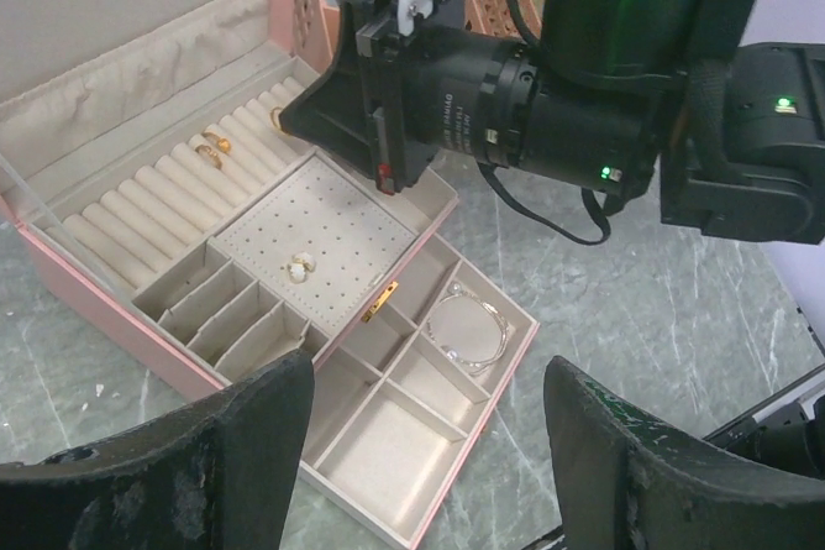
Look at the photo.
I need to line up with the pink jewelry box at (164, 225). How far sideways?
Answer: 17.2 cm left
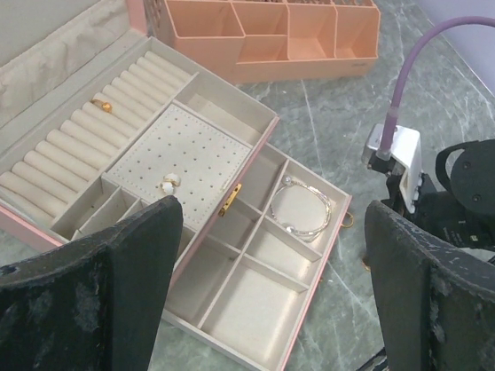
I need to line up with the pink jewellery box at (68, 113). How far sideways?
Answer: 20.0 cm left
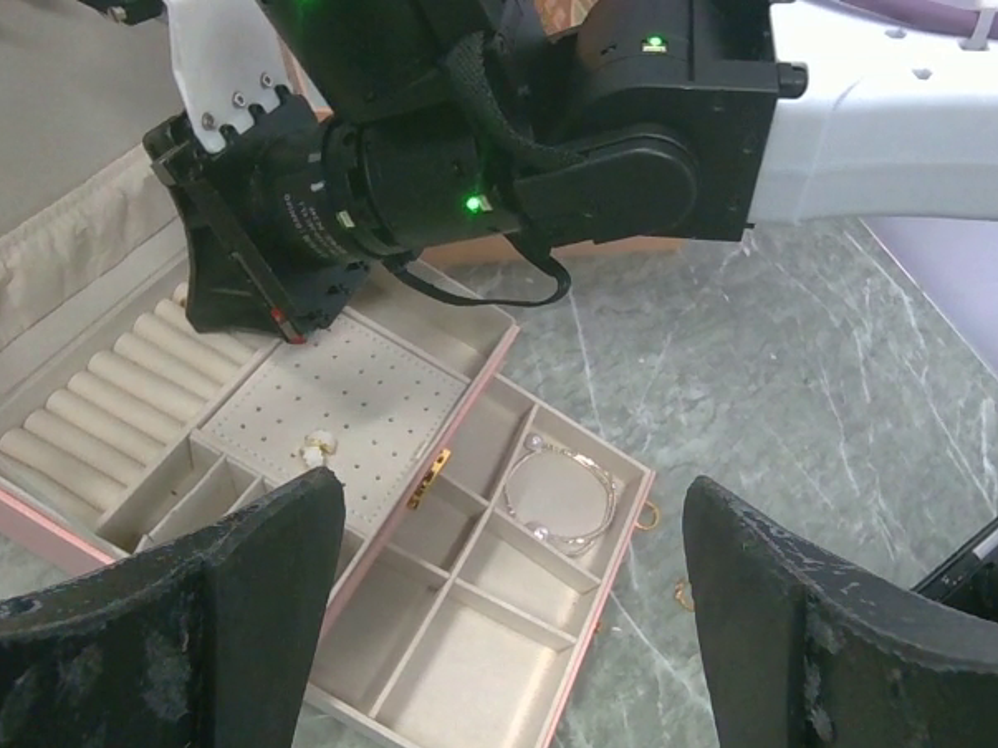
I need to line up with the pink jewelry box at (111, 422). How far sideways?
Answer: 19.6 cm left
